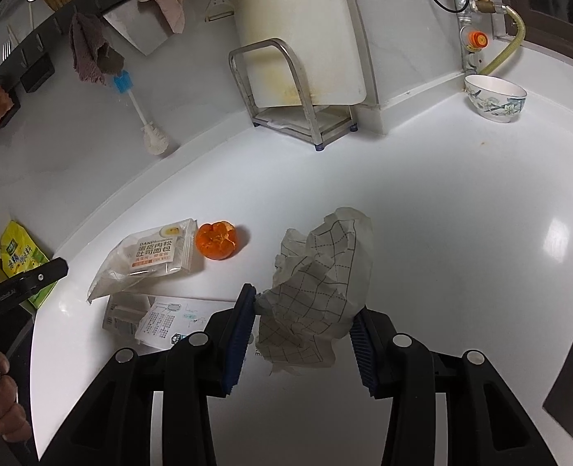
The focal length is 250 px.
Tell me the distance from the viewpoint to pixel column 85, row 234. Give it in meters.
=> 0.403 meters
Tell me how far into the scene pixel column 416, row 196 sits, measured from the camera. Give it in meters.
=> 0.231 meters
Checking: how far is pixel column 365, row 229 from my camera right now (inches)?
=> 3.7 inches
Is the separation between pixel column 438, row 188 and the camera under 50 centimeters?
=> yes
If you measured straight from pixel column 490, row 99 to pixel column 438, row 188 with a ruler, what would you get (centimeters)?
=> 21.6 centimeters
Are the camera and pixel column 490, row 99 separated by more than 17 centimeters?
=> yes
